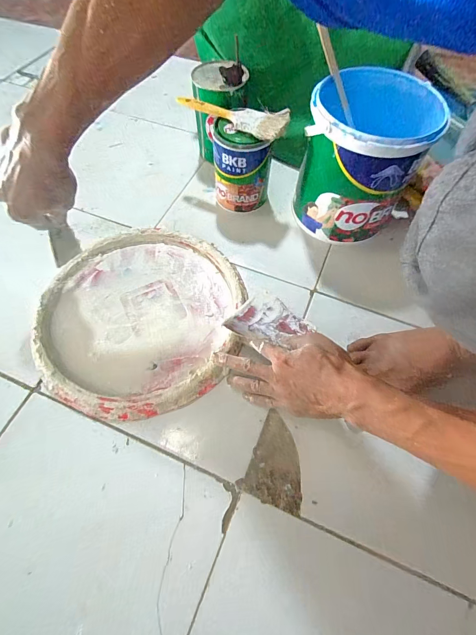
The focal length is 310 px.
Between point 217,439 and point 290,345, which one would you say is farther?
point 217,439

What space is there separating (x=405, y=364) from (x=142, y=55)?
43.7 centimetres

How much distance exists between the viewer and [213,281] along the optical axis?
497mm

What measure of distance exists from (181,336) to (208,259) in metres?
0.140

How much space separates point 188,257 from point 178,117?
0.399 m

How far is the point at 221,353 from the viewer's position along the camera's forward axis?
1.337 ft

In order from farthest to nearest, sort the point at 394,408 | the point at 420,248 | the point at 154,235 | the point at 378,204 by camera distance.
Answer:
1. the point at 154,235
2. the point at 378,204
3. the point at 394,408
4. the point at 420,248

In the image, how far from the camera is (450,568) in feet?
1.067

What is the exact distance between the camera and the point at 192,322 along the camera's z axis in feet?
1.516

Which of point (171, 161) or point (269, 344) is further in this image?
point (171, 161)

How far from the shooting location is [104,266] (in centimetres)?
50.4

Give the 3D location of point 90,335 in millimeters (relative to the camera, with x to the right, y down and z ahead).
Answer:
(-212, 26, 444)

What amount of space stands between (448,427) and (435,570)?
0.643 feet

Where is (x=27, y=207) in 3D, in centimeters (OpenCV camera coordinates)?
(-22.6, -11.8, 33.1)

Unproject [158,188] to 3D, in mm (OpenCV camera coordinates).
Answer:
(-158, -255, 609)

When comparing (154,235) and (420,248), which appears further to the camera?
(154,235)

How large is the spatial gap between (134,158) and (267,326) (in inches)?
18.50

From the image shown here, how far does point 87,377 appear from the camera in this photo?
41.0cm

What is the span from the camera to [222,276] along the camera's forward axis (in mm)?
499

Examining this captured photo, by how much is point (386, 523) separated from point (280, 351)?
0.221 m

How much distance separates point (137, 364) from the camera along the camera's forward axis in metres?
0.430

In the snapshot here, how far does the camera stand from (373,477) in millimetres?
366

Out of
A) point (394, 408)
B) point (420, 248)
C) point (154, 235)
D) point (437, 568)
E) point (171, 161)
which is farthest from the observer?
point (171, 161)
